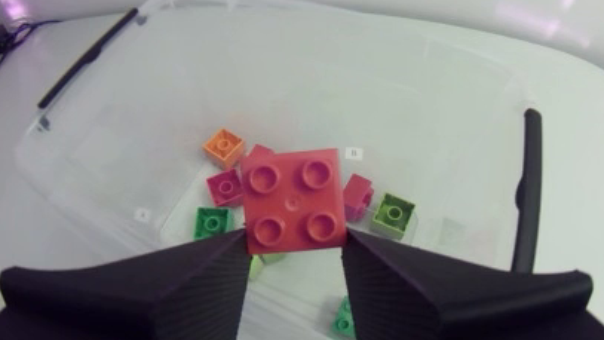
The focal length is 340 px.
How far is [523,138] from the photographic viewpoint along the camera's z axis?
137mm

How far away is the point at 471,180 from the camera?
1.069ft

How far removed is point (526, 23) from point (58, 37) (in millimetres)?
896

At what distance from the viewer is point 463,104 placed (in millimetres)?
198

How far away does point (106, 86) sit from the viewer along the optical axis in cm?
21.3

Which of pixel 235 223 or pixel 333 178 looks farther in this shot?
pixel 235 223

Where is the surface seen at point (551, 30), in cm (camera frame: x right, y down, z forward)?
(42.7, -22.9, 42.3)

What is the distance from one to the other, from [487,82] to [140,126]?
14.90 inches

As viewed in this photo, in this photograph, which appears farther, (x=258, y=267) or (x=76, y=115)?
(x=258, y=267)

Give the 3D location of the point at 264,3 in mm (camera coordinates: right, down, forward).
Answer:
(-26, -114, 211)

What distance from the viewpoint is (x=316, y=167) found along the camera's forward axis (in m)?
0.104

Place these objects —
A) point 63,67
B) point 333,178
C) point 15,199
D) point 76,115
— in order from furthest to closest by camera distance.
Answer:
point 63,67
point 15,199
point 76,115
point 333,178

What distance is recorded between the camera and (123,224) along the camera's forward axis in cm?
32.2

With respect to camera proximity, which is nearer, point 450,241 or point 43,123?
point 43,123

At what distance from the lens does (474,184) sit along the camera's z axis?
1.061ft

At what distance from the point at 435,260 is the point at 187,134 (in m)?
0.356

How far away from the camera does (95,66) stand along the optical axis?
19.7cm

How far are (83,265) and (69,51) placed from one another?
437mm

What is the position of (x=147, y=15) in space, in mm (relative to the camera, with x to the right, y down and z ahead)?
(-118, -116, 218)

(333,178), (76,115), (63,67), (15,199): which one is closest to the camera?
(333,178)

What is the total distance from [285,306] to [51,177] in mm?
212

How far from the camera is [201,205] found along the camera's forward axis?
1.083ft

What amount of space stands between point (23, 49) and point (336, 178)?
32.69 inches
